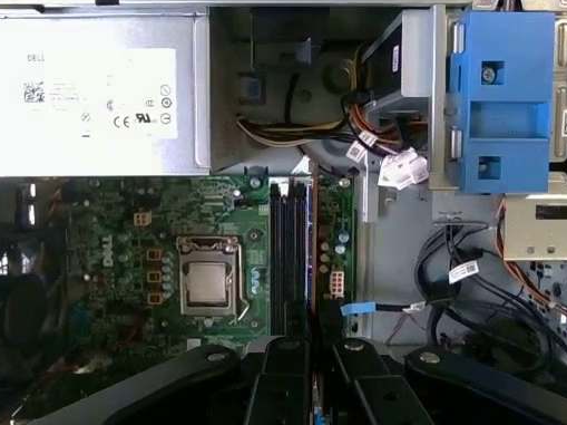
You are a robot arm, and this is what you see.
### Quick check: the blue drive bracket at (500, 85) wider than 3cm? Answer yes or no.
yes

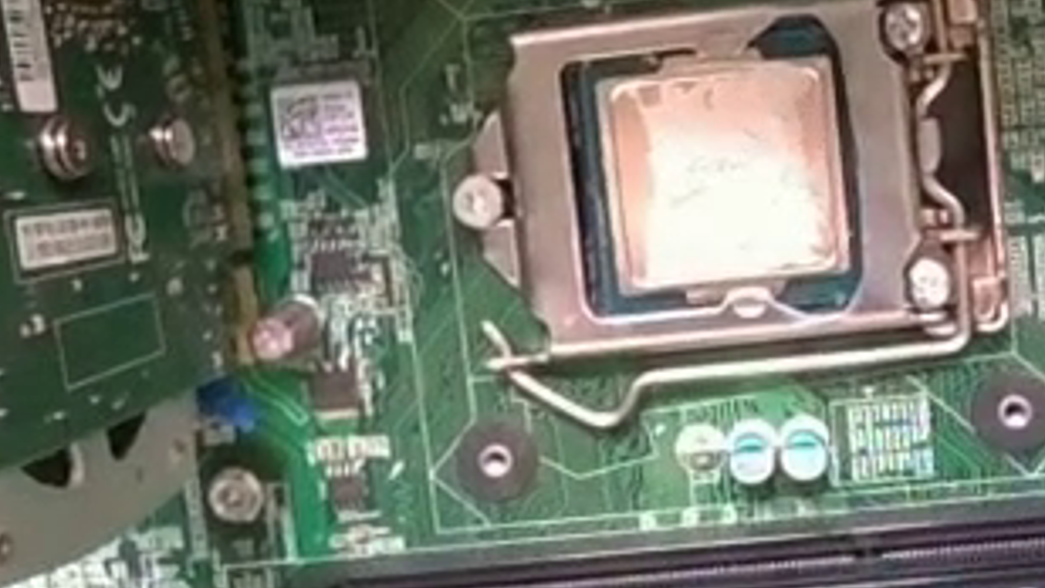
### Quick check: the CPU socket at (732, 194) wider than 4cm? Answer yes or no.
yes

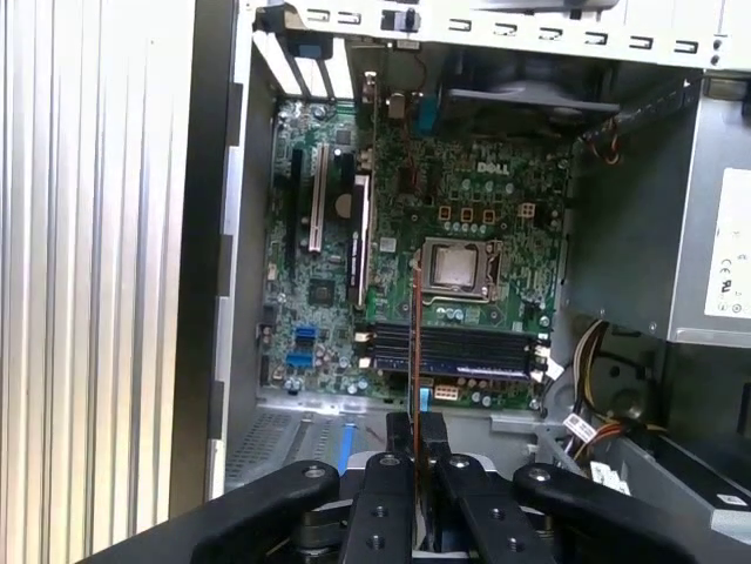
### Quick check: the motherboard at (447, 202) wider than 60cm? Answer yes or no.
no

